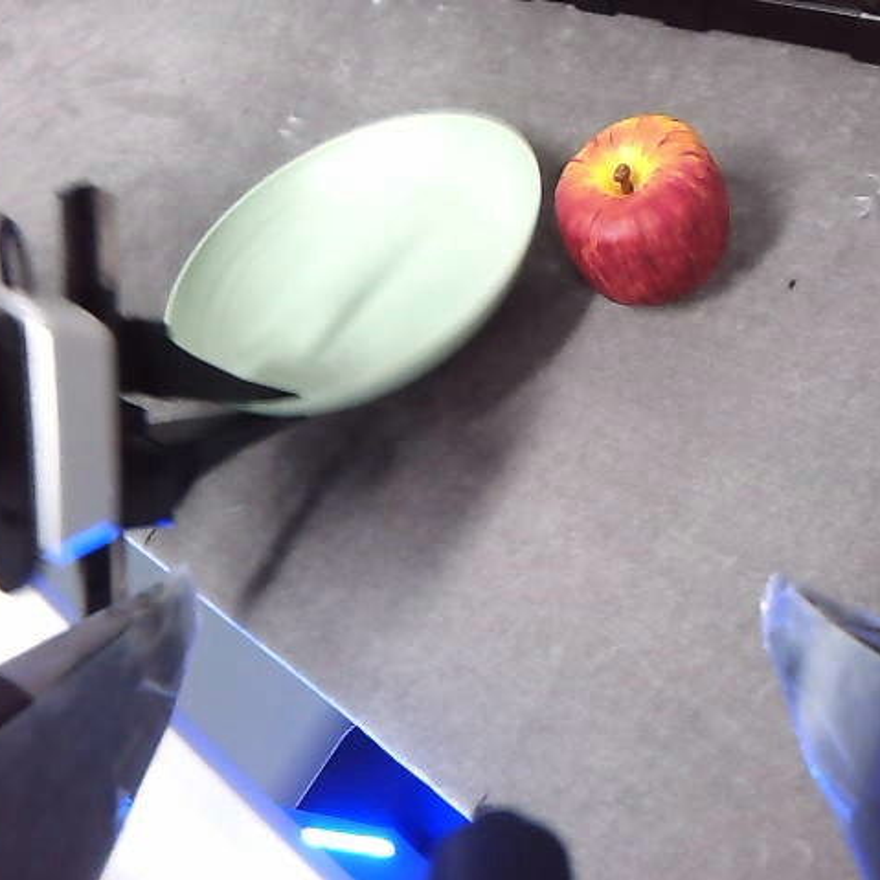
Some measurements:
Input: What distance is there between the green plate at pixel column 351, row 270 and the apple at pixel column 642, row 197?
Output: roughly 16.5 cm
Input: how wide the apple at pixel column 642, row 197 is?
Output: roughly 6.5 cm
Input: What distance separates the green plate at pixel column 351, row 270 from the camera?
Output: roughly 42.4 cm
